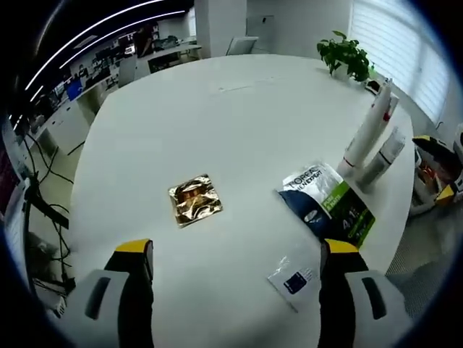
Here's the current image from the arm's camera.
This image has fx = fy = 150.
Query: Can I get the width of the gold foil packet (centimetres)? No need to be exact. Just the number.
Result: 6
